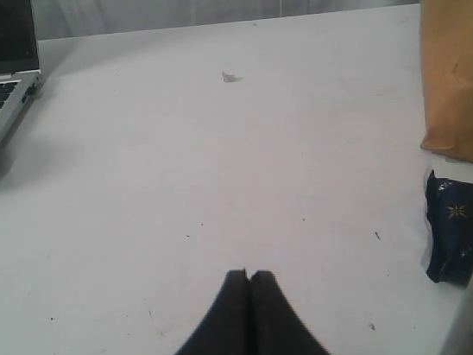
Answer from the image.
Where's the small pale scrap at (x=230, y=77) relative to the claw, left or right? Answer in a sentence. The small pale scrap at (x=230, y=77) lies to the gripper's left.
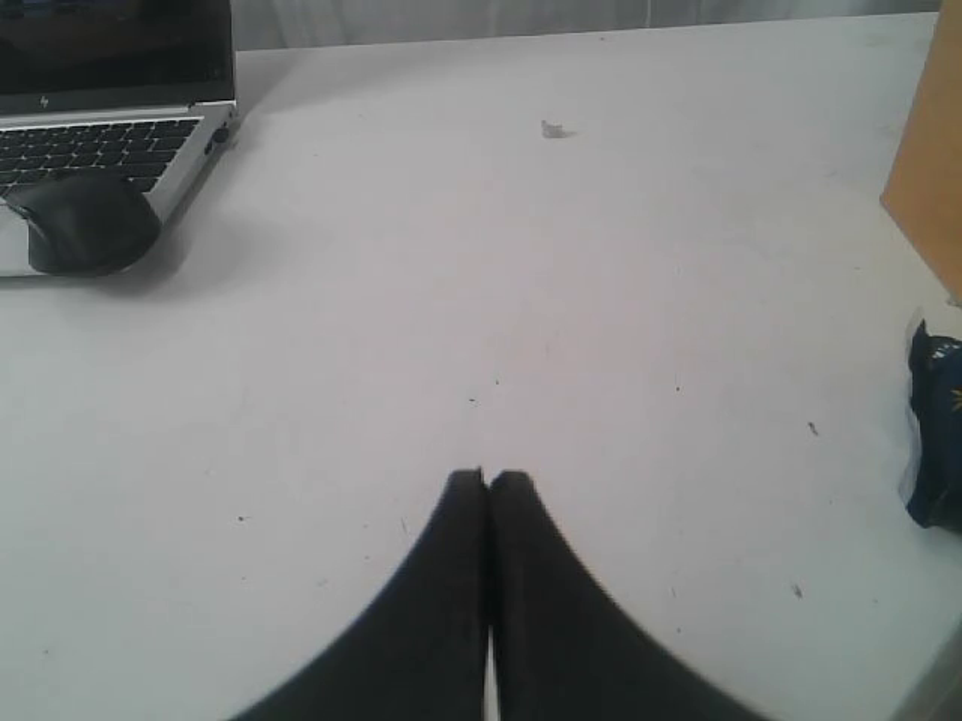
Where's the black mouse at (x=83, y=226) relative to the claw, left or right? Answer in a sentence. The black mouse at (x=83, y=226) lies to the gripper's left.
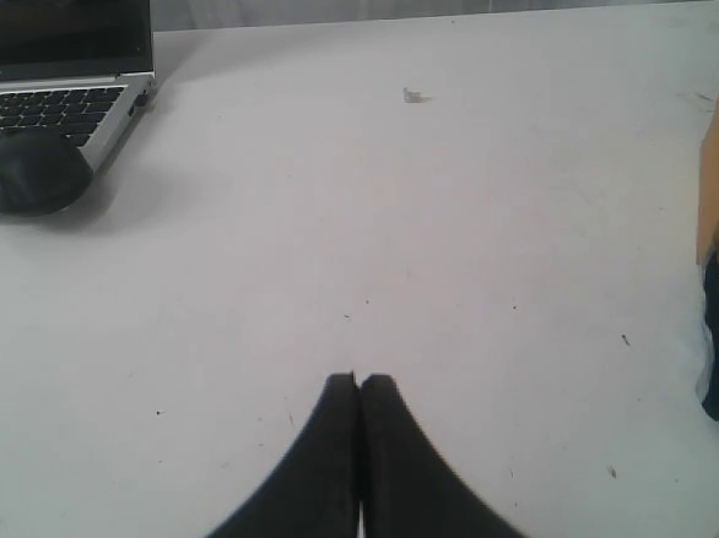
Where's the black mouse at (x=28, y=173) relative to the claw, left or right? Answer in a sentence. The black mouse at (x=28, y=173) lies to the gripper's left.
